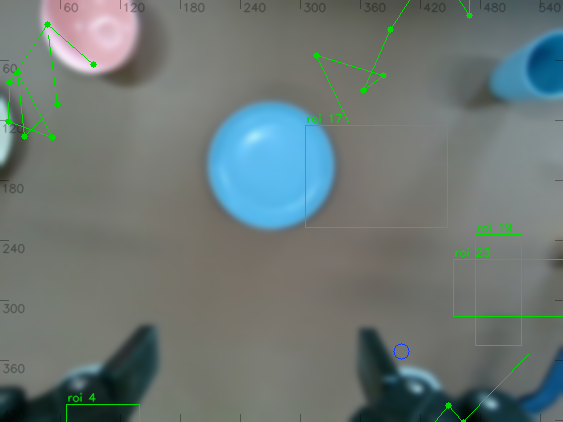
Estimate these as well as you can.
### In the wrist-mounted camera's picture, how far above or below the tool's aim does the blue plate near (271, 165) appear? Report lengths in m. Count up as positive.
+0.090

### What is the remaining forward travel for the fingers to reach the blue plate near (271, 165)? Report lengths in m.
0.408

